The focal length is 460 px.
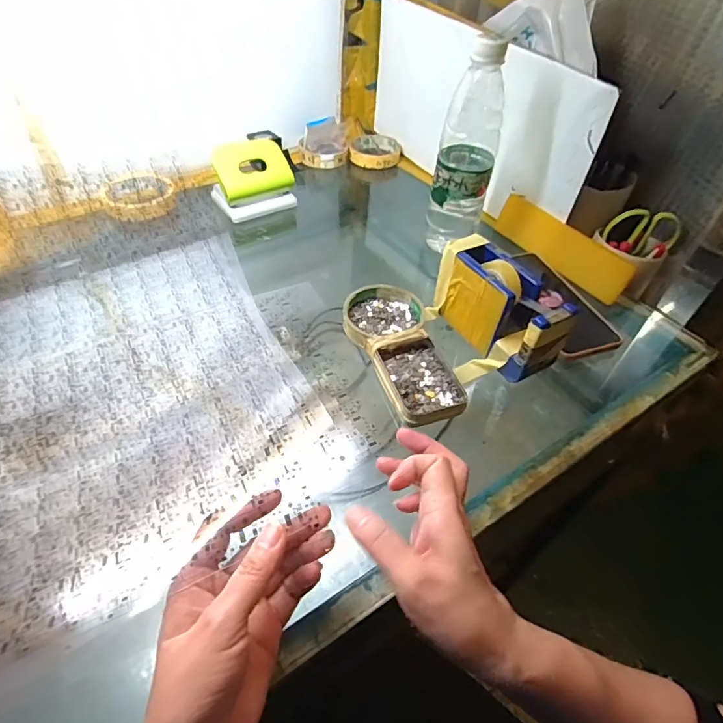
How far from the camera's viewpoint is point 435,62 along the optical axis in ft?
2.156

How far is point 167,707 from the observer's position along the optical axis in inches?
8.60

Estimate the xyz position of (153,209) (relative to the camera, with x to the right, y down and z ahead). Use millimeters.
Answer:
(-268, -195, 583)

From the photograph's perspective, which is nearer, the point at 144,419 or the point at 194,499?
the point at 194,499

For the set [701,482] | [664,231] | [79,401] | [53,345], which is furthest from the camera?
[701,482]

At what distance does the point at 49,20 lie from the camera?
65.9 centimetres

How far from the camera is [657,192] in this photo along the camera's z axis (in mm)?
589

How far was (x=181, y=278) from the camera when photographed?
530 mm

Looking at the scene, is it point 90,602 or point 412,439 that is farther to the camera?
point 412,439

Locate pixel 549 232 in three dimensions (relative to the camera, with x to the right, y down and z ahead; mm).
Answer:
(239, -164, 589)

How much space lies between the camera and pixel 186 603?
254 mm

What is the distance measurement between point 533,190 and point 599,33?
0.229 meters

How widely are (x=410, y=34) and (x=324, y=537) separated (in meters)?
0.711

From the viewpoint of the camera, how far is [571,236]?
1.864ft

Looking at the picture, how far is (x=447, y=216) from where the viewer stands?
21.97 inches

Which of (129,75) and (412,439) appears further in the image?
(129,75)

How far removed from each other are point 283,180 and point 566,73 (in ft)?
1.178

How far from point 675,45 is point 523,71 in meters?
0.174

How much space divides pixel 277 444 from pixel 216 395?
0.099 meters

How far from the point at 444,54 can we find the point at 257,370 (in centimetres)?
53.6

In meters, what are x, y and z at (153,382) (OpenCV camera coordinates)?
(-0.192, 0.020, 0.419)

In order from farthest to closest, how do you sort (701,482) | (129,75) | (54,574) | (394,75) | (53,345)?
1. (701,482)
2. (394,75)
3. (129,75)
4. (53,345)
5. (54,574)

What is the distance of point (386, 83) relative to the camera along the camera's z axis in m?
0.764
